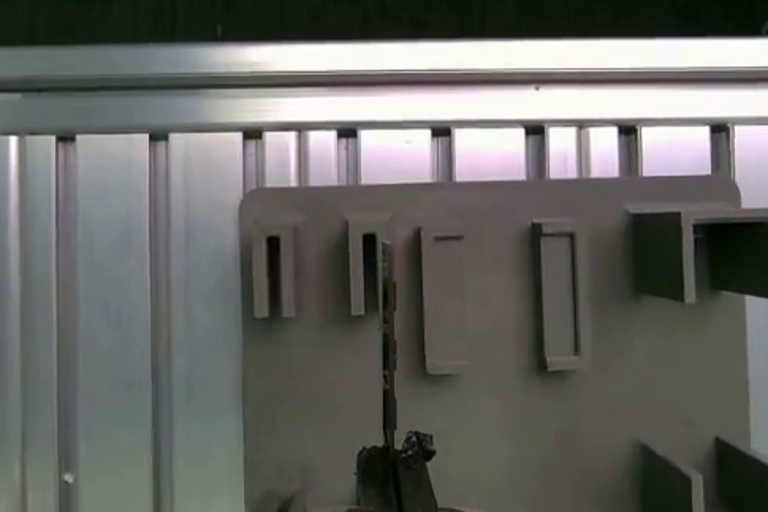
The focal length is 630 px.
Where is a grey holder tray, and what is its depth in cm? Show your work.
Location: (570, 311)
Opposite edges: (245, 389), (746, 376)
Apparent span = √((746 - 245)² + (389 - 376)²) = 501 px
Physical span ≈ 20.7 cm
Distance from the camera = focal length × physical span / apparent span = 630 × 20.7 / 501 = 26.0 cm
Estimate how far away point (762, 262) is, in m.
0.23
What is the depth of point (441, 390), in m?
0.26
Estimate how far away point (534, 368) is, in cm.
25.5
